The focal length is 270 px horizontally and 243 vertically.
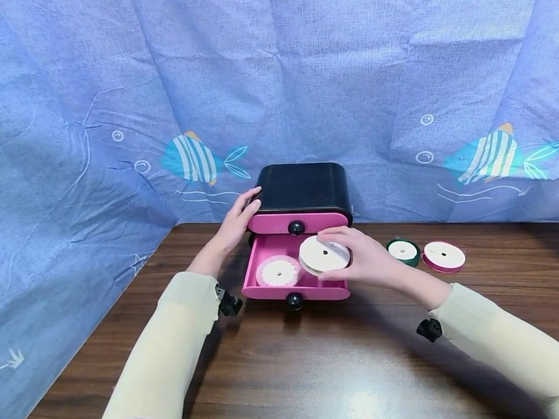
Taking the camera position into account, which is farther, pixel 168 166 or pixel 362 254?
pixel 168 166

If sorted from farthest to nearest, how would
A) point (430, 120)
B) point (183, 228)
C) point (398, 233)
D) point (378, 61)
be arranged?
1. point (183, 228)
2. point (398, 233)
3. point (430, 120)
4. point (378, 61)

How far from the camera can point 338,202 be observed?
1.564 feet

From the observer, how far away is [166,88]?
55.1 cm

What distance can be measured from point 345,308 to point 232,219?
0.273m

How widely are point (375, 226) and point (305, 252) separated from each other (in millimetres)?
332

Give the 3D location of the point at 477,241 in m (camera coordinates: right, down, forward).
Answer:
(0.454, 0.082, 0.584)

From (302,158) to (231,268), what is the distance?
310 mm

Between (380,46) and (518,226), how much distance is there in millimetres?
581

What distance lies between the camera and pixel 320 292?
0.443 metres

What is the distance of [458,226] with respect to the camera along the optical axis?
65.1 cm

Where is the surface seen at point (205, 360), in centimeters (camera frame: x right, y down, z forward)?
(-11.6, 26.8, 45.5)

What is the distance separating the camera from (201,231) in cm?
73.7

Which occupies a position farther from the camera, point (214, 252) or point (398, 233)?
point (398, 233)

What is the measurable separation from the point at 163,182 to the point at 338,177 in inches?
16.09

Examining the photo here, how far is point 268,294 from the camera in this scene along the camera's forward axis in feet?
1.497

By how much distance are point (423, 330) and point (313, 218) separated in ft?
0.820

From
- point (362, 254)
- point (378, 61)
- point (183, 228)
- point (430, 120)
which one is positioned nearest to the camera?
point (362, 254)

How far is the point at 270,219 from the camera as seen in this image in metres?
0.496

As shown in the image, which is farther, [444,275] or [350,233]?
[444,275]

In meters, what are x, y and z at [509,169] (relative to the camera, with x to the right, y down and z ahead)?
(0.447, -0.086, 0.488)

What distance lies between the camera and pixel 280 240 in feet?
1.846

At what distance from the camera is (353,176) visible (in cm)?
62.7
